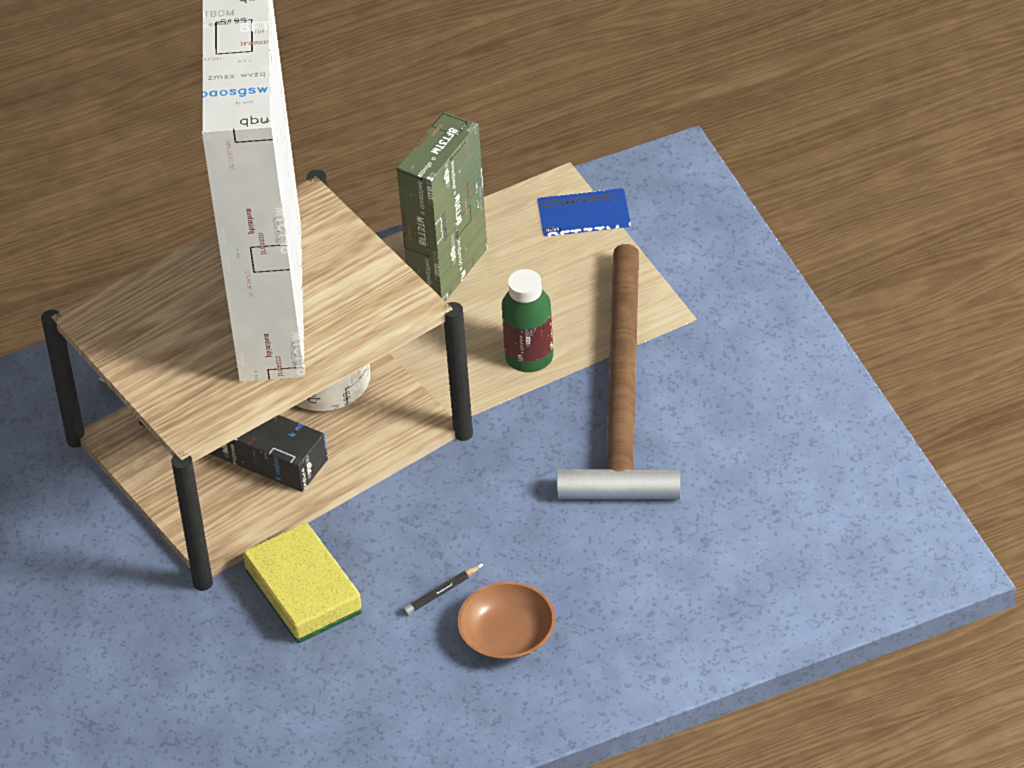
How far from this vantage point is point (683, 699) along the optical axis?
10.013 ft

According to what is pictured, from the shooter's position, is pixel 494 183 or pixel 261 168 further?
pixel 494 183

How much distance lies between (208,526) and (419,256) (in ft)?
1.134

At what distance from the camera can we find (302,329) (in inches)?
122.98

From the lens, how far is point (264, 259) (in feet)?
9.809

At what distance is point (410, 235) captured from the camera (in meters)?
3.332

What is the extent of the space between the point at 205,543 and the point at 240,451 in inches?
5.20

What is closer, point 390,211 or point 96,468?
point 96,468

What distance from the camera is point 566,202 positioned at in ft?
11.375

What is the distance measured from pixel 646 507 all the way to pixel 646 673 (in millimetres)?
189

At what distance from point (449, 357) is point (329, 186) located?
1.366m

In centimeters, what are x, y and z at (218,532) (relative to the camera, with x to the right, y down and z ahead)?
(-26.4, 13.3, 319.0)

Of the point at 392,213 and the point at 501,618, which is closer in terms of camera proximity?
the point at 501,618

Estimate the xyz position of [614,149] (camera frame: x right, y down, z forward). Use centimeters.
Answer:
(13.1, -30.0, 454.1)

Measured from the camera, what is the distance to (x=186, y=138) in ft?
15.066

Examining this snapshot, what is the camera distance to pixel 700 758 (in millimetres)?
3886

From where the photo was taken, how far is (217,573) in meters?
3.168
